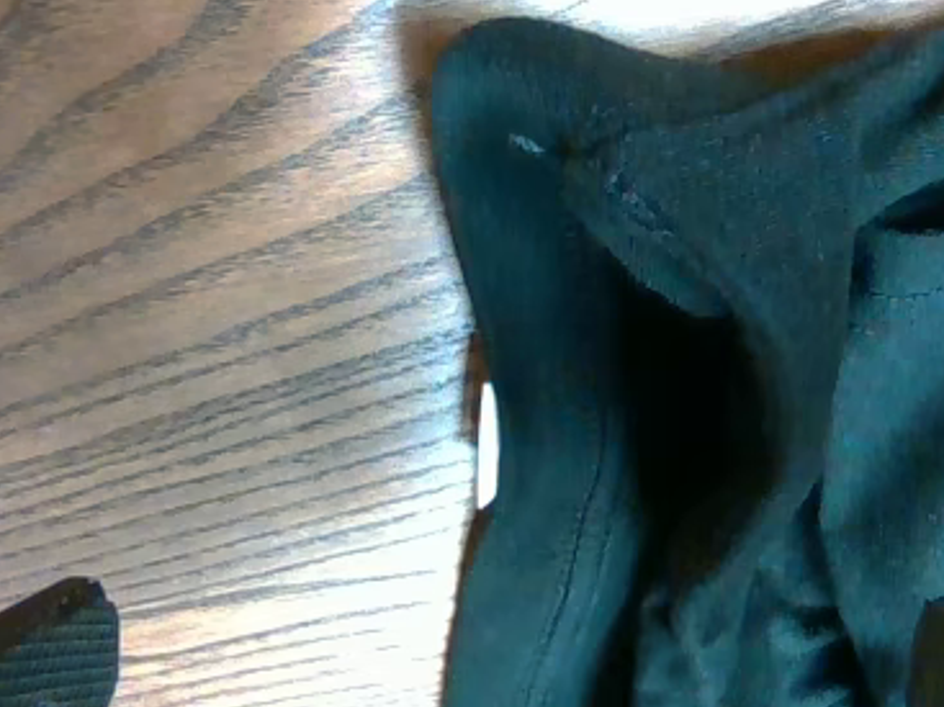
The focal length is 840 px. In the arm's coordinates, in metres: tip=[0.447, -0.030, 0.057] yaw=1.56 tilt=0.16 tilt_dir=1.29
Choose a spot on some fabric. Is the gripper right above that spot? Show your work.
Fabric: at (906, 302)
Going straight down, the gripper lands at: (462, 350)
Gap right in the image ≈ 0.074 m
Gap up in the image ≈ 0.013 m
Image right, in the arm's axes = (cos(yaw), sin(yaw)) = (cos(1.56), sin(1.56)) = (0.011, 1.000)
Image up, in the arm's axes = (-sin(yaw), cos(yaw)) = (-1.000, 0.011)
Move = gap right × image right + gap up × image up = 0.074 × (0.011, 1.000) + 0.013 × (-1.000, 0.011) = (-0.012, 0.074) m
Goal = tip + move = (0.447, -0.030) + (-0.012, 0.074) = (0.435, 0.044) m
Length of the move = √((-0.012)² + 0.074²) = 0.075 m
Lined up (within 0.02 m)? 0.075 ≥ 0.02, so no
